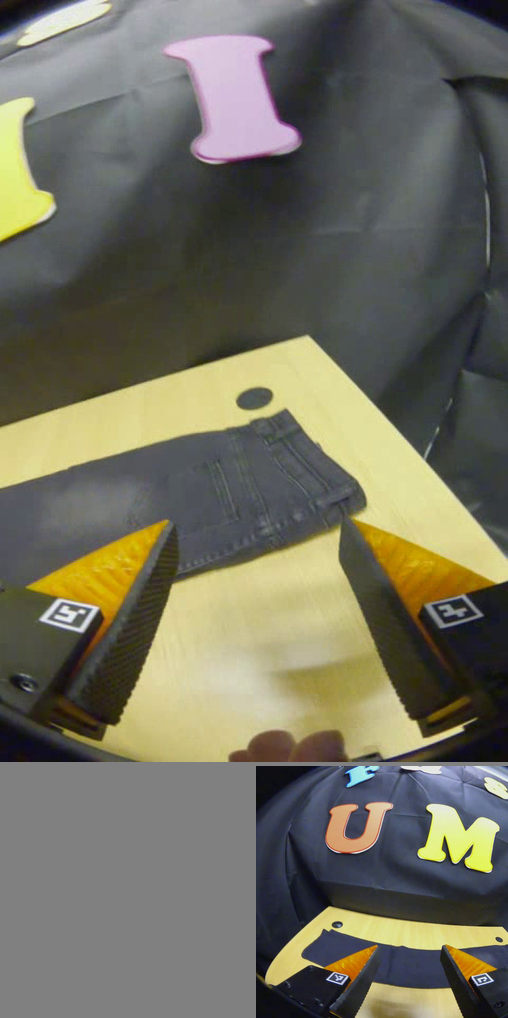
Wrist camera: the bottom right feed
What's the camera's distance to the point at (344, 879) (millimetres)? Use a full sentence.
Along the camera's viewing axis, the point at (344, 879) is 564 mm out.

closer one? the point at (479, 969) / the jeans at (408, 964)
Use a full sentence.
Of the two, the point at (479, 969) and the jeans at (408, 964), the one nearest the camera is the point at (479, 969).

Distance of the point at (431, 855) from the lens (millimetres)? Use a full sentence.
The point at (431, 855) lies at roughly 430 mm from the camera.

Identify the one closer to the camera: the point at (441, 902) or the point at (418, 945). Use a full sentence.
In the comparison between the point at (441, 902) and the point at (418, 945), the closer to the camera is the point at (418, 945).

If you stretched a string from the point at (344, 879) straight to the jeans at (408, 964), how long would it be (millimetres)? Use a full sentence.
Measured in 3D, the distance from the point at (344, 879) to the jeans at (408, 964) is 474 mm.

